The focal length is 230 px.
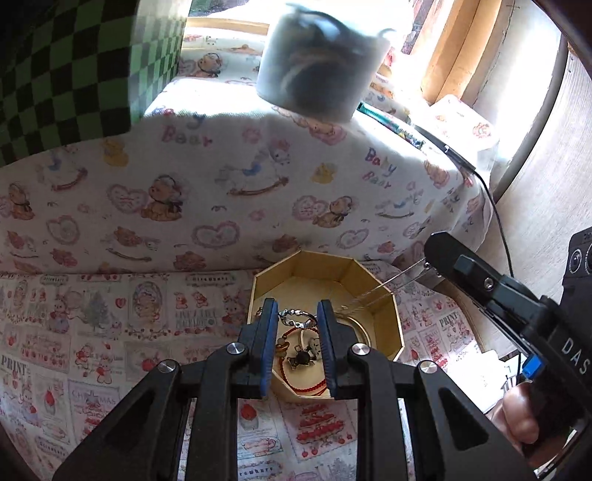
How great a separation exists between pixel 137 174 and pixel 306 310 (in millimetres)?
169

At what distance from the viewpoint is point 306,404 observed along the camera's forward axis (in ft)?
0.473

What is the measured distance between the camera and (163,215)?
0.440 ft

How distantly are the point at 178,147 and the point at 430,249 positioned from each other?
14.1 cm

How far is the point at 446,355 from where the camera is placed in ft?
0.714

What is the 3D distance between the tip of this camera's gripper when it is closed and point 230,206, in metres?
0.077

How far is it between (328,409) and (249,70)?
0.296m

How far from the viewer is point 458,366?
0.684 ft

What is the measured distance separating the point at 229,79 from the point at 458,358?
0.406 metres

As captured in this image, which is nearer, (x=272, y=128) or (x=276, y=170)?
(x=272, y=128)

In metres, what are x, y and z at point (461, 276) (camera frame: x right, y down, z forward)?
(0.080, 0.014, 0.087)

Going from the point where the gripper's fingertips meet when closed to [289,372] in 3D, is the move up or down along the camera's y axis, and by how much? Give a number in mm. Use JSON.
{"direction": "down", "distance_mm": 62}

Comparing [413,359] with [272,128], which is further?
[413,359]

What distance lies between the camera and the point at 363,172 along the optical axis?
0.490 feet

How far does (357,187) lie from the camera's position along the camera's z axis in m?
0.163

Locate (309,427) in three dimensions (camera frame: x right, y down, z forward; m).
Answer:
(0.011, 0.137, 0.133)

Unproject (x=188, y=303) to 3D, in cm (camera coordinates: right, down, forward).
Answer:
(-8.8, 4.7, 17.0)

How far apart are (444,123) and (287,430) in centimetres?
41.5

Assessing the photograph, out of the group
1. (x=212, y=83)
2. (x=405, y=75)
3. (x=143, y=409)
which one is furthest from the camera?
(x=405, y=75)

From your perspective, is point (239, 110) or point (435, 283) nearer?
point (239, 110)

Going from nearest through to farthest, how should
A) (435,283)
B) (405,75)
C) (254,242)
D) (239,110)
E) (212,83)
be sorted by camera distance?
1. (239,110)
2. (212,83)
3. (254,242)
4. (405,75)
5. (435,283)

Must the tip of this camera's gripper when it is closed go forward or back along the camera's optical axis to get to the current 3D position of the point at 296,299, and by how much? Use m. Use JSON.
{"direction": "forward", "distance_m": 0.072}

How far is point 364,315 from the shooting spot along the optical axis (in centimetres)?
20.6

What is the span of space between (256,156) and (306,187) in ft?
0.145

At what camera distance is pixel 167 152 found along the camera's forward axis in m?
0.102

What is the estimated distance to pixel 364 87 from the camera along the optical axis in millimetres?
122

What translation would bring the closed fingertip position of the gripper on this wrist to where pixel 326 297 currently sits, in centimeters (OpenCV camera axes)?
(3.0, 1.3, 8.1)
